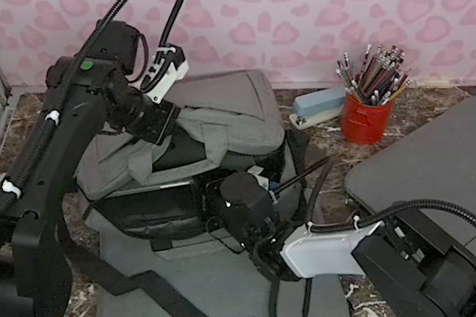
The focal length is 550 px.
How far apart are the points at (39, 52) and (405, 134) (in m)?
0.80
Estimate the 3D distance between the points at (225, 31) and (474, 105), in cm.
56.2
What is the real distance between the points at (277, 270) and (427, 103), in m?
0.62
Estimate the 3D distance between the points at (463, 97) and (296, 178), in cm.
50.1
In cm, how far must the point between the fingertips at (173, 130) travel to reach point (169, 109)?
11.0
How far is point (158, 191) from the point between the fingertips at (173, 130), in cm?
13.4
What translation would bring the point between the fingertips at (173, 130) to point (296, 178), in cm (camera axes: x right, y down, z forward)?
20.5, 8.2, 3.5
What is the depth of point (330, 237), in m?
0.69
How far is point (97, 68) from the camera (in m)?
0.65
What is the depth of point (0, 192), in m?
0.53
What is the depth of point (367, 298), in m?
0.92
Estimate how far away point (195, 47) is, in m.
1.19
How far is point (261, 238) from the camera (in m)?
0.81
